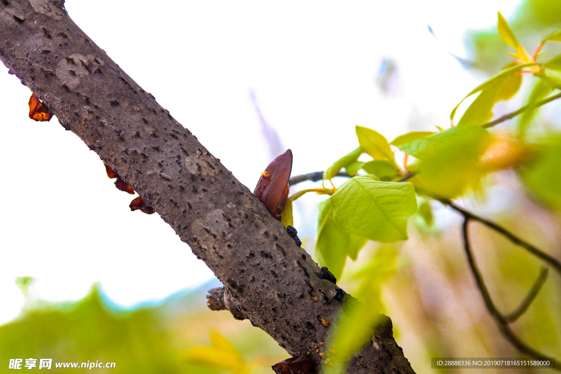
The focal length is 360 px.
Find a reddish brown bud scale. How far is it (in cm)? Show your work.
Location: (275, 184)
Edges: (269, 211), (287, 149)
Size in the image = sqrt((287 - 269)^2 + (211 - 149)^2) = 65 px
True size ≈ 2.9 cm
Distance from the camera = focal length * true size / size in the image = 360 * 2.9 / 65 = 16.1 cm
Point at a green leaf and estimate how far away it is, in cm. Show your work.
Location: (492, 82)
Edges: (450, 114), (533, 62)
Size in the image = sqrt((533 - 450)^2 + (114 - 62)^2) = 98 px
True size ≈ 3.9 cm
Distance from the camera = focal length * true size / size in the image = 360 * 3.9 / 98 = 14.3 cm
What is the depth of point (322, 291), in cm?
14.3
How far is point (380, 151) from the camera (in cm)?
19.0
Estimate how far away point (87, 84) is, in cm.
15.0
